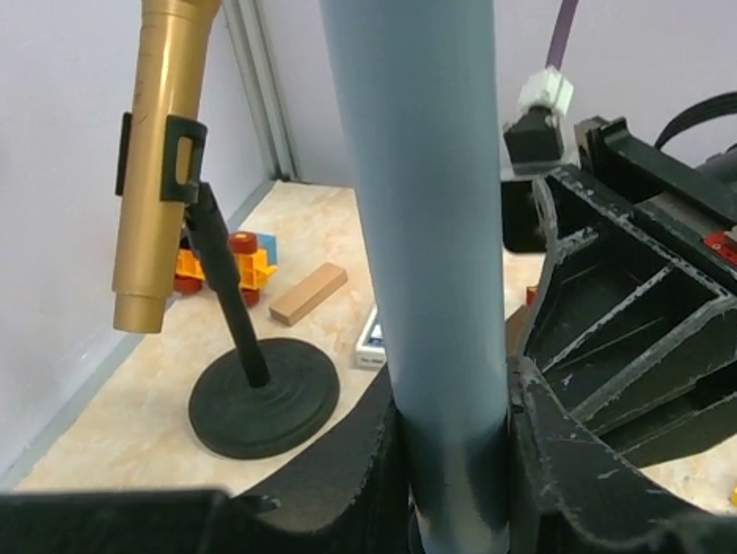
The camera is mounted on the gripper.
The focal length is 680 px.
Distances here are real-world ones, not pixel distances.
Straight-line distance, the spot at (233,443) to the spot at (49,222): 23.2 centimetres.
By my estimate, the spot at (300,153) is 85.3 centimetres from the camera.
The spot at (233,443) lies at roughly 49.5 centimetres from the camera.
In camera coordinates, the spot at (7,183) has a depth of 52.9 centimetres.
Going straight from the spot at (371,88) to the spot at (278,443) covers 44.4 centimetres.
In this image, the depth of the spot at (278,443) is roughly 49.2 centimetres.
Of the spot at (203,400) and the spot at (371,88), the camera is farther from the spot at (203,400).
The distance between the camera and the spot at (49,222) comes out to 56.8 centimetres.
